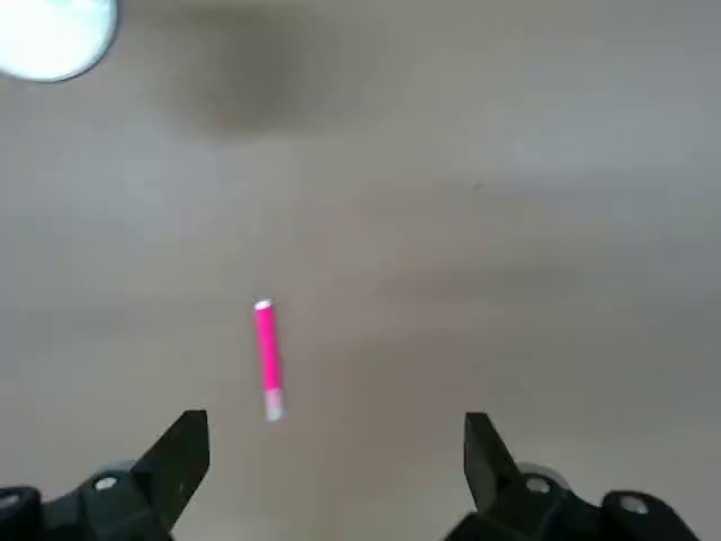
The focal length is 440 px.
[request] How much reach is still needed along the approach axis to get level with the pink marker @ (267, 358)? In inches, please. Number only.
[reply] 11.8
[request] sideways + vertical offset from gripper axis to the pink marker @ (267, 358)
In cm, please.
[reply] 9.8 to the left, then 7.5 down
